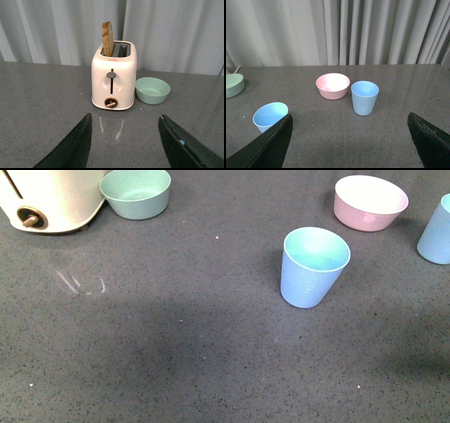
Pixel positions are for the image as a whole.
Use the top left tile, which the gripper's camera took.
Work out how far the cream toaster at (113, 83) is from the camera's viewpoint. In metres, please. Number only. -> 0.402
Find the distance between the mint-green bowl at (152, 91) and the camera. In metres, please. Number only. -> 0.563
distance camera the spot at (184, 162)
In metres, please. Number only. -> 0.071
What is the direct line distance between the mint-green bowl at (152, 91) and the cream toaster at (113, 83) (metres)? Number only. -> 0.220
